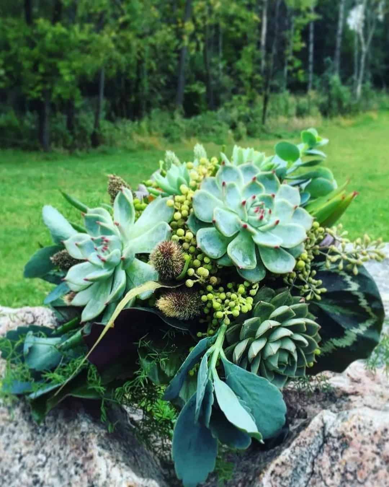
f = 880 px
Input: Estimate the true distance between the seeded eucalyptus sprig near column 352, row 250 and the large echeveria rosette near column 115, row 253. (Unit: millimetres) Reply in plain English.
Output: The distance is about 229 mm.
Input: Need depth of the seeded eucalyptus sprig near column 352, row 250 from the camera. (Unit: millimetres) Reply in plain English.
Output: About 842 mm from the camera.
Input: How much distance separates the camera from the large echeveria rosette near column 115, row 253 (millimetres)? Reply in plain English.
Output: I'd estimate 785 mm.
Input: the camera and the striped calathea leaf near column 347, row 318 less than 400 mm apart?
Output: No
